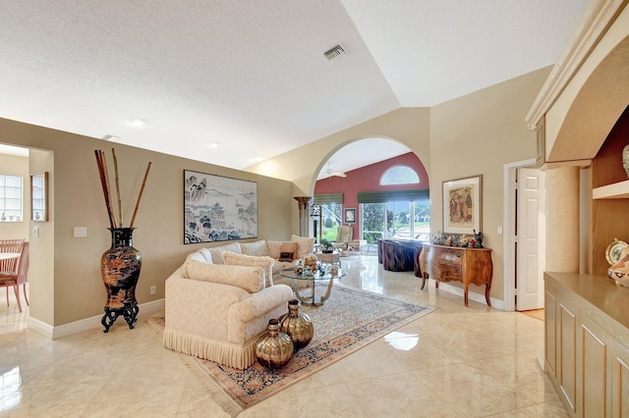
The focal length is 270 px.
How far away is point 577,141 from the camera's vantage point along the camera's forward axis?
6.34ft

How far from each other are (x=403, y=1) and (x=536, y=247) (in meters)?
3.73

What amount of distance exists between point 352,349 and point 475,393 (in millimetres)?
1062

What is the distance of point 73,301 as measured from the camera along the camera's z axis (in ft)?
10.1

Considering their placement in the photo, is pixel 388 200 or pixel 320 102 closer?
pixel 320 102

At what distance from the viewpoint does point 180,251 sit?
4207 millimetres

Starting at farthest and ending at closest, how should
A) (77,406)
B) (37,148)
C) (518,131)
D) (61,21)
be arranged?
(518,131) → (37,148) → (61,21) → (77,406)

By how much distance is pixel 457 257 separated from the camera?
160 inches

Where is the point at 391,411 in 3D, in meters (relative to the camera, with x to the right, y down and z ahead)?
(0.53, 1.39, 1.83)

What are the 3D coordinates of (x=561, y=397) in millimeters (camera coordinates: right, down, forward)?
(1752, 1341, 1889)

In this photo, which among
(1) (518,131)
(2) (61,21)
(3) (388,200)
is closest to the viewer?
(2) (61,21)

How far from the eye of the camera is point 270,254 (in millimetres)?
5484

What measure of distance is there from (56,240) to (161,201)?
126 centimetres

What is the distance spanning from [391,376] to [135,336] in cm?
277

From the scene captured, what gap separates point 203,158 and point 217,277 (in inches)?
189

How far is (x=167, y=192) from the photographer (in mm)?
4035

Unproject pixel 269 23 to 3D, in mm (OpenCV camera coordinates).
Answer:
(-478, -1992, 2850)

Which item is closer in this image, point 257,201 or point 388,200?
point 257,201

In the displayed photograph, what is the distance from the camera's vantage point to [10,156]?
18.5 feet

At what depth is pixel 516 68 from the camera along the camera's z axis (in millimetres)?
3492

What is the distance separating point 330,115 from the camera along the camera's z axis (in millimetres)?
5227

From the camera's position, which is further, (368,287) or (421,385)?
(368,287)

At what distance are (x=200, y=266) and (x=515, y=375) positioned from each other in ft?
9.96
